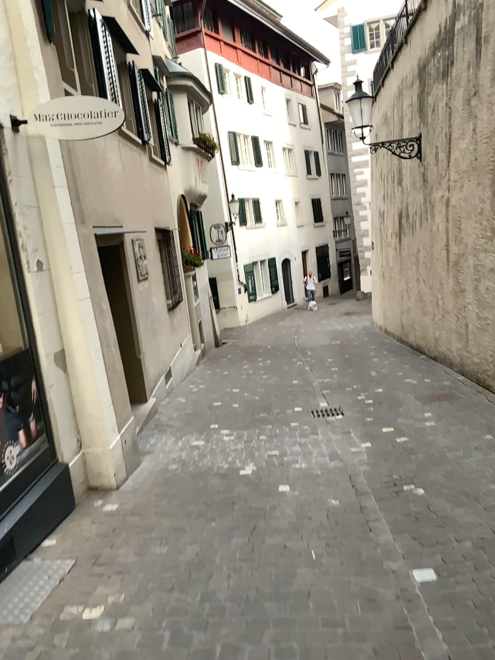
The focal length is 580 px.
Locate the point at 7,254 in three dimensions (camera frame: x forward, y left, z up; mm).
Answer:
(3821, 1578, 494)

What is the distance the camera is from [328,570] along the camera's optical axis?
2.98 m

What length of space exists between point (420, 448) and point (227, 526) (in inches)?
76.6

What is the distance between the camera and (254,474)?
4.52 m

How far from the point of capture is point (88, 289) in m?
4.44

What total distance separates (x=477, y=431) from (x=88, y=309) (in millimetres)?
3373

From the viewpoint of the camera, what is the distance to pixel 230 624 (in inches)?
99.9

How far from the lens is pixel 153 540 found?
3.47 m

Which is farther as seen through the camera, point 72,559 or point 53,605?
point 72,559

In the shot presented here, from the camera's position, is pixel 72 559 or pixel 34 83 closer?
pixel 72 559

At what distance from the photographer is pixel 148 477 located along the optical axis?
4.60 metres

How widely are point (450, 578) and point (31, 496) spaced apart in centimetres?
239

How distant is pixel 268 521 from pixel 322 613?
108 cm

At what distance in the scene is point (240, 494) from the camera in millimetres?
4143

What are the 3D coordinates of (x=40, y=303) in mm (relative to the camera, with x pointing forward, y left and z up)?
(4026, 1438, 182)

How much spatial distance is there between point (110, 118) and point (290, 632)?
335 cm

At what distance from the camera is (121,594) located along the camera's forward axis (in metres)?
2.85

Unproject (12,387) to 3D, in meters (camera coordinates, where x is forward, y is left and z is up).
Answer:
(3.57, 1.45, -0.36)

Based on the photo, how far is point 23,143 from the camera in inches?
154

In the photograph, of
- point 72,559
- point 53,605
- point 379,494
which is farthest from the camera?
point 379,494

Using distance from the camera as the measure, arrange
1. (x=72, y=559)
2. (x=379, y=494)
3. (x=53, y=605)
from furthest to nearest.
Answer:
1. (x=379, y=494)
2. (x=72, y=559)
3. (x=53, y=605)

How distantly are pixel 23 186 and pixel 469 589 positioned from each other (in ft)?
11.6
